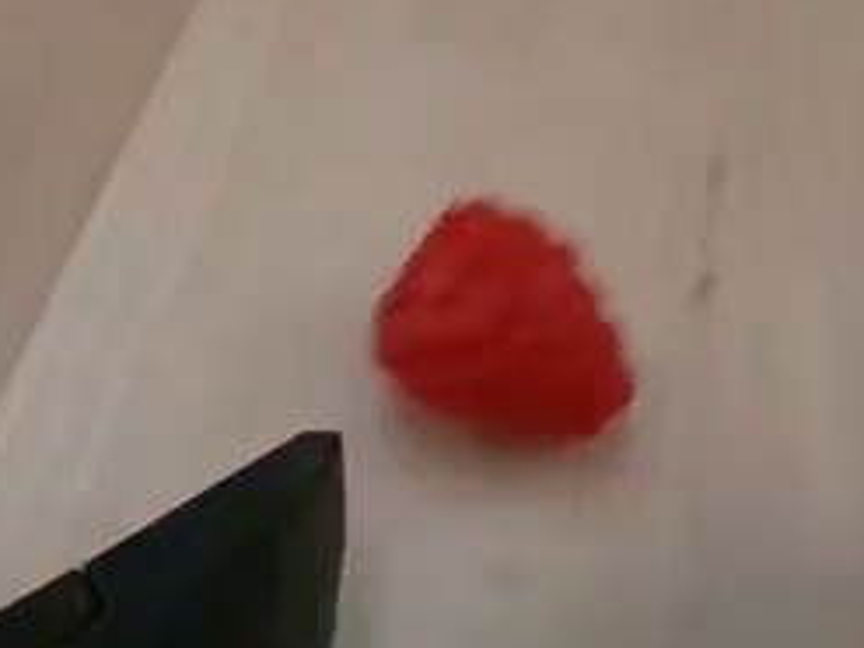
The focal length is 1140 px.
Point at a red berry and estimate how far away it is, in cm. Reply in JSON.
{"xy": [501, 316], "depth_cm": 11.6}
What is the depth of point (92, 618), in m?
0.067
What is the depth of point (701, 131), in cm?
15.0
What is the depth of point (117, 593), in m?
0.070
